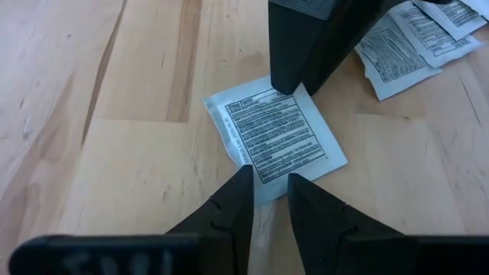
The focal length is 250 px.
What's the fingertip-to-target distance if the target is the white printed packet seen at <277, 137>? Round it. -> 1 in away.
